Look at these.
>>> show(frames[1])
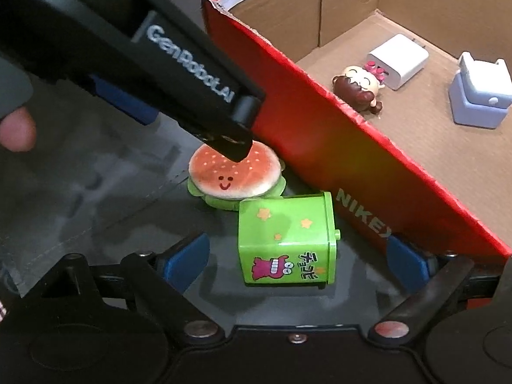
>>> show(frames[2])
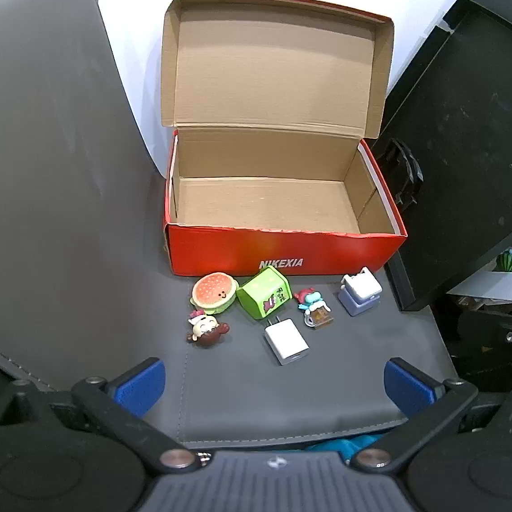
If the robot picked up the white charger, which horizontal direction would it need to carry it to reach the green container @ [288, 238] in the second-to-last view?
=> left
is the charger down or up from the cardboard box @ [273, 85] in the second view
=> down
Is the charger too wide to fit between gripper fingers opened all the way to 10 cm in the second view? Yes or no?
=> no
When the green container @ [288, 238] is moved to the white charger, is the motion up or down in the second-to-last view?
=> up
